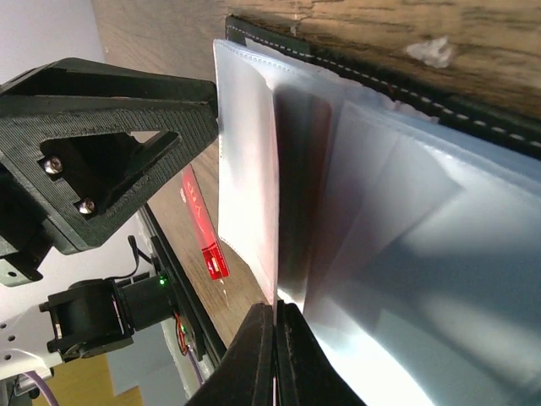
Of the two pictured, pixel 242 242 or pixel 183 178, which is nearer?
pixel 242 242

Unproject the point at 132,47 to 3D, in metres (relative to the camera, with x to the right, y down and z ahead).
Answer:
(-0.127, -0.144, 0.304)

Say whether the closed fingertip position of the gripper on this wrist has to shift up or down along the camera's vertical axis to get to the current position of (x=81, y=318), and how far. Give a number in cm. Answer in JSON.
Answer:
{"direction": "down", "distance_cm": 10.1}

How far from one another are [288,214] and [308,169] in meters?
0.023

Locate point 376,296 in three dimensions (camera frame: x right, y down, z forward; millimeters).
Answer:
(27, 24, 83)

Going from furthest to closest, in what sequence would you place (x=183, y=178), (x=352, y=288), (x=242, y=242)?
(x=183, y=178)
(x=242, y=242)
(x=352, y=288)

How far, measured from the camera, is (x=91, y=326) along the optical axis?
1.249 ft

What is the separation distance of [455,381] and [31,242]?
15.7 centimetres

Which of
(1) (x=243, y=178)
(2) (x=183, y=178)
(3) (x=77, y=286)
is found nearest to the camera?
(1) (x=243, y=178)

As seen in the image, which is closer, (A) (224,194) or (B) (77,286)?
(A) (224,194)

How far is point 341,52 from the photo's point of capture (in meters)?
0.085

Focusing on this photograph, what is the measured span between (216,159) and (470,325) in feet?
0.495

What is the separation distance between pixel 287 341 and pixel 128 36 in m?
0.325

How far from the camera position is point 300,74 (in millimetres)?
90

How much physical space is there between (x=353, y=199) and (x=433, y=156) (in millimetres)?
24

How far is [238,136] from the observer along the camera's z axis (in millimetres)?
124

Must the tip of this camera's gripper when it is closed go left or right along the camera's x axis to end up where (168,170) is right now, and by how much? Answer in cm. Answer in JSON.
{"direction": "left", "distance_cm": 4.5}

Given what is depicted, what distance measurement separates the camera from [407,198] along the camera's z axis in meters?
0.066

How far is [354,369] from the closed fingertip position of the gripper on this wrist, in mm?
34

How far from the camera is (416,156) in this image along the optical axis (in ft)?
0.205

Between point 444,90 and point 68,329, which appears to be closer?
point 444,90

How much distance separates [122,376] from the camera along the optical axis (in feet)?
10.716

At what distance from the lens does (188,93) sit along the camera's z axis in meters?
0.139

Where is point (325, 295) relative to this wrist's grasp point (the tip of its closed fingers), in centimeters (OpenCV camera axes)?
(1.7, -0.5, 1.1)

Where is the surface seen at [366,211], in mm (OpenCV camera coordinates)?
(23, 2, 77)

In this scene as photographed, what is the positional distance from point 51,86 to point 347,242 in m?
0.136

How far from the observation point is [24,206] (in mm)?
135
